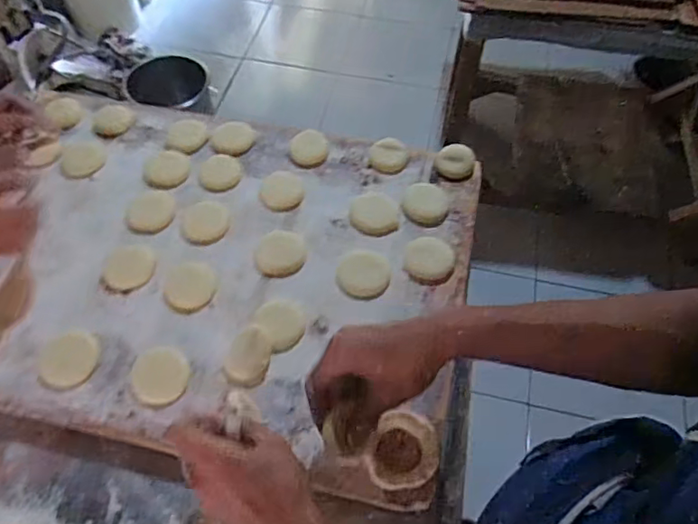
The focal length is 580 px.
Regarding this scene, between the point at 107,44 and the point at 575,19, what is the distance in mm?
1843

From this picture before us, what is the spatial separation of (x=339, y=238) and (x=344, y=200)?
0.190 feet

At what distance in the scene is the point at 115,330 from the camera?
583 millimetres

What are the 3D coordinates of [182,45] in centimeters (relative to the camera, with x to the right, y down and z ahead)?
(-75.7, -98.5, 262.7)

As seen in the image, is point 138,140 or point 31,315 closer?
point 31,315

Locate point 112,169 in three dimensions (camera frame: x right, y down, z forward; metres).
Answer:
(-0.290, -0.113, 0.706)

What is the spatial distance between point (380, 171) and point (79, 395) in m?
0.411

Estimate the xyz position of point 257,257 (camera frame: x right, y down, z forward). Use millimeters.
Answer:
(-100, -6, 635)

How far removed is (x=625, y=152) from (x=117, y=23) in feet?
6.845

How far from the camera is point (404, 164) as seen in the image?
70.9 centimetres

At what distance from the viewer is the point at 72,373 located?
560mm

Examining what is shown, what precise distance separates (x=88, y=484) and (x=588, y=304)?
46.7cm

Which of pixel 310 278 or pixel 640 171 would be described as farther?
pixel 640 171

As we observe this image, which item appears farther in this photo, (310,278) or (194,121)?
(194,121)

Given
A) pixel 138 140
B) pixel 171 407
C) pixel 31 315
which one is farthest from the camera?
pixel 138 140

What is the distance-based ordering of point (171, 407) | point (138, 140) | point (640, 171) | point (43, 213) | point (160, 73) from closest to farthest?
point (171, 407)
point (43, 213)
point (138, 140)
point (160, 73)
point (640, 171)

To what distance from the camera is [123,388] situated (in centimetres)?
55.1

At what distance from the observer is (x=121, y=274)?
2.042ft

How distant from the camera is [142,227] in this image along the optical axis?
2.183 feet

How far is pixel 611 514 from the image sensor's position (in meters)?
0.440

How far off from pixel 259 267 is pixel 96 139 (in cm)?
29.2

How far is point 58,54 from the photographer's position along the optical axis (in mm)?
1961

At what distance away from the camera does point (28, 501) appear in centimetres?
51.9
